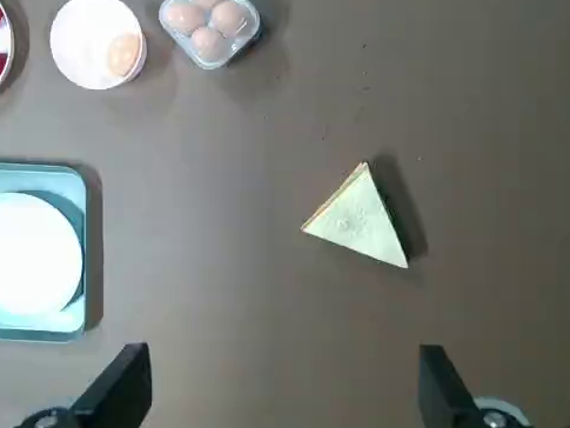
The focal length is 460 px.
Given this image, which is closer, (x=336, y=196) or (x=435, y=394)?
(x=435, y=394)

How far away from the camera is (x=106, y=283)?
66.4 centimetres

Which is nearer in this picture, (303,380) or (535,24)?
(535,24)

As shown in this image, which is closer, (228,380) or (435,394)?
(435,394)

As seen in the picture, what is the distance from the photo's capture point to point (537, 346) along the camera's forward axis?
627 mm

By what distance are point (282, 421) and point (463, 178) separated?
0.432 m

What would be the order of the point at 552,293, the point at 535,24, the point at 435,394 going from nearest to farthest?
the point at 435,394 < the point at 535,24 < the point at 552,293

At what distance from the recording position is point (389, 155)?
1.993ft

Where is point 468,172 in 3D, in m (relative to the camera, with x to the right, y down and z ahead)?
(0.249, -0.057, 0.601)

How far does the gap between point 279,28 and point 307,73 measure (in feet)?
0.229

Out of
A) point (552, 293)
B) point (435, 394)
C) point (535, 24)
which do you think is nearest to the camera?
point (435, 394)

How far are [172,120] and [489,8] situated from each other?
449 mm

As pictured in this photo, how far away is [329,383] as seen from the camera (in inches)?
25.97

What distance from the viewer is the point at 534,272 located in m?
0.613

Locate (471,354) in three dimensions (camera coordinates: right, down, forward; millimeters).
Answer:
(265, 199, 637)

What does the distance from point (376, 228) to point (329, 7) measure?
0.976 feet

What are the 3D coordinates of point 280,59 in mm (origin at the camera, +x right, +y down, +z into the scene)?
(-6, -207, 601)

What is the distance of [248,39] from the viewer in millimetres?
568

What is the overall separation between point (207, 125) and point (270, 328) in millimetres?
297

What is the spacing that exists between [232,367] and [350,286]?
207 mm

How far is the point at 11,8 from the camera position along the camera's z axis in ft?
2.036

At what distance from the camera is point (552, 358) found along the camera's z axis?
2.059ft

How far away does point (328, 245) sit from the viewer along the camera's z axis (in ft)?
2.073
